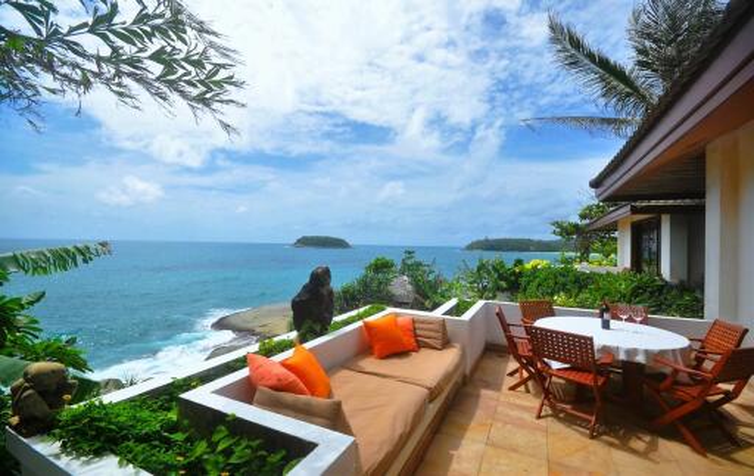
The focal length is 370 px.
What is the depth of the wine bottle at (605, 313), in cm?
432.0
